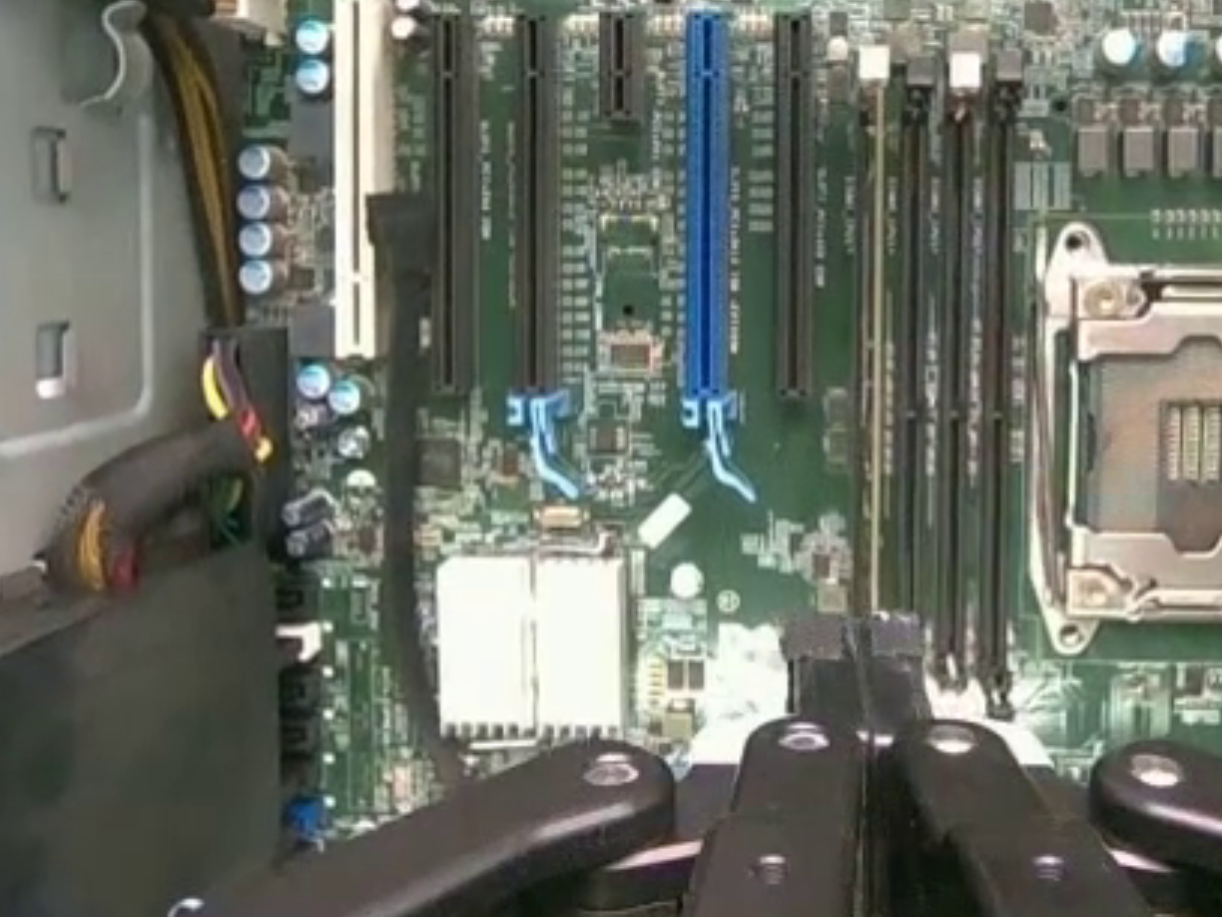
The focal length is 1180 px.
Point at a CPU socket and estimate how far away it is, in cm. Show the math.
Position in the image: (1193, 406)
Endpoints: (1188, 618), (1196, 268)
Span in pixels = √((1196 − 1188)² + (618 − 268)²) = 350 px
True span ≈ 8.3 cm
Depth = focal length × true span ÷ span in pixels = 1180 × 8.3 ÷ 350 = 28.0 cm
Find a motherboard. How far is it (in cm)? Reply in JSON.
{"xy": [915, 202], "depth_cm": 28.0}
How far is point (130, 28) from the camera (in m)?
0.245
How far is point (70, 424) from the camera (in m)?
0.237
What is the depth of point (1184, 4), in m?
0.278
